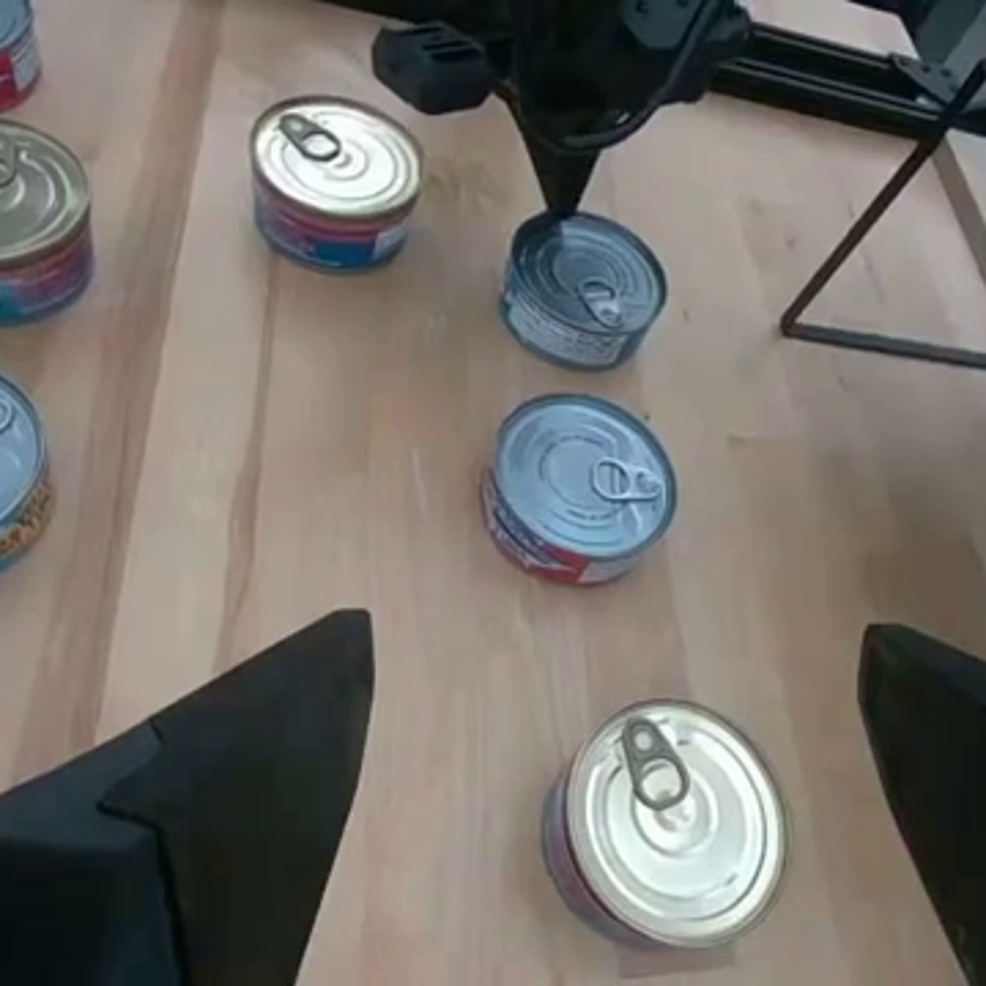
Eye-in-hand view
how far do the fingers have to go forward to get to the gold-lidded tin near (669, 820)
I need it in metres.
0.157 m

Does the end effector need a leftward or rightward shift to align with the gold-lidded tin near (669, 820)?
right

